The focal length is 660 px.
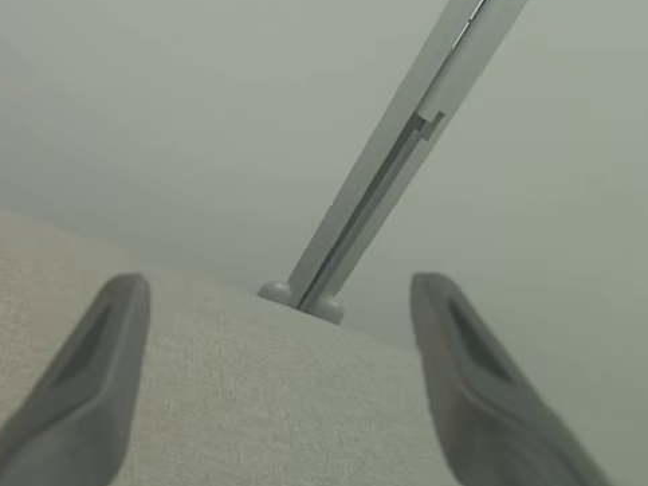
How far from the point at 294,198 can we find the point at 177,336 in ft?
1.099

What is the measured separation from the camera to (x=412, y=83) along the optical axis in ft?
2.140

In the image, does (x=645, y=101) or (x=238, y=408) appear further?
(x=645, y=101)

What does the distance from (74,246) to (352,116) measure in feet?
1.098

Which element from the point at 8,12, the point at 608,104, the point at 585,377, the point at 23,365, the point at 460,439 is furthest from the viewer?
the point at 585,377

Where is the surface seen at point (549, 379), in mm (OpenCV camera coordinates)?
(289, 176, 877)

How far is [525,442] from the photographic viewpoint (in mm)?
79

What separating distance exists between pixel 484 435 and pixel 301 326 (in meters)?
0.378

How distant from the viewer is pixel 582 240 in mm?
783

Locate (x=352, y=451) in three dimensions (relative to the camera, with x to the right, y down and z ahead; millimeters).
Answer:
(14, 112, 362)

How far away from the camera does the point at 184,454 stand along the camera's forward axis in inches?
11.82

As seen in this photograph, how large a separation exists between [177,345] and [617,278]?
62.5cm

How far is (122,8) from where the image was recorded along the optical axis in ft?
1.794

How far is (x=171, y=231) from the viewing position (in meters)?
0.681

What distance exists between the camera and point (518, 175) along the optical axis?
72.8 centimetres

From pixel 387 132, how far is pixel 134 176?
259mm

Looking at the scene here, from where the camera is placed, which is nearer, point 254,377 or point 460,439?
point 460,439

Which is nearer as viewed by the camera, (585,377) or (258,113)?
(258,113)

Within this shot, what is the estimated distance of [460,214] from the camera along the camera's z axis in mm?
741

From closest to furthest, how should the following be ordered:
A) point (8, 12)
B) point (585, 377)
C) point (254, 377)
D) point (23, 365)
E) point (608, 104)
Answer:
point (23, 365) < point (254, 377) < point (8, 12) < point (608, 104) < point (585, 377)

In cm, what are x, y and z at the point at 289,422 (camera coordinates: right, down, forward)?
(-1.9, 9.6, 35.8)

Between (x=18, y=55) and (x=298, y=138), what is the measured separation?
0.270 meters

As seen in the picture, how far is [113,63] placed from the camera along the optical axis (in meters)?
0.573
